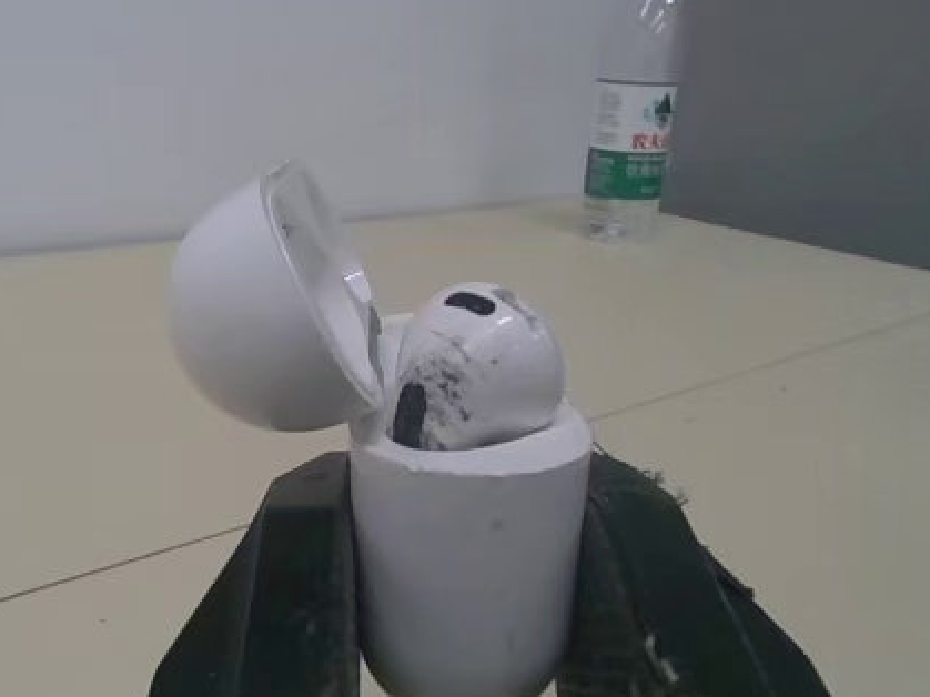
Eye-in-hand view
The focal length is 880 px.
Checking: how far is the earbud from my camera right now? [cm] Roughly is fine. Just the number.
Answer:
7
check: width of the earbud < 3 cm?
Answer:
yes
